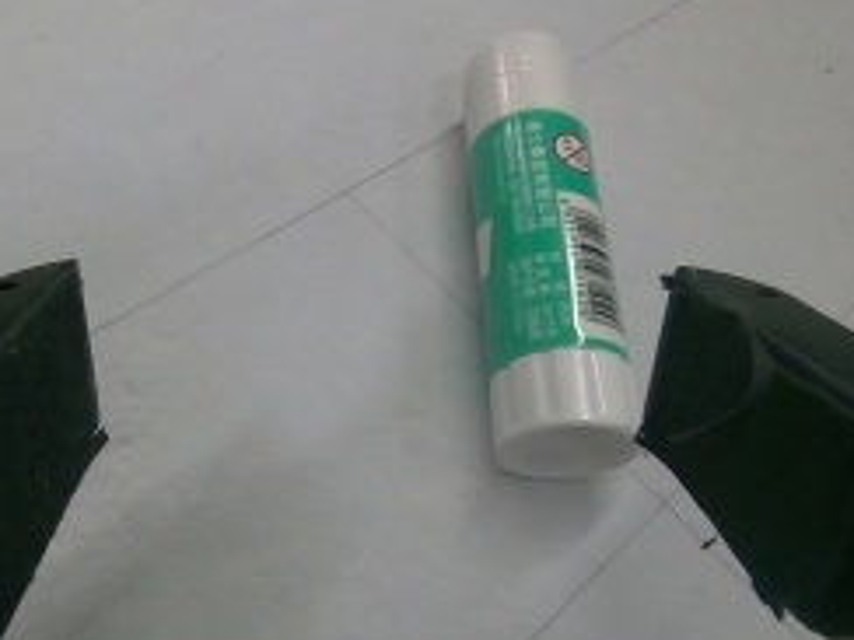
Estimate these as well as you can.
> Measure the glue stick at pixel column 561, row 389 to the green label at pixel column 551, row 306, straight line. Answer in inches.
Around 0.7 inches, point to point.
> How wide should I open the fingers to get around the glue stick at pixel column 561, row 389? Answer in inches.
Roughly 0.9 inches.
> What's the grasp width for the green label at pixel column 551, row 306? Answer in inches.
I'd estimate 0.9 inches.
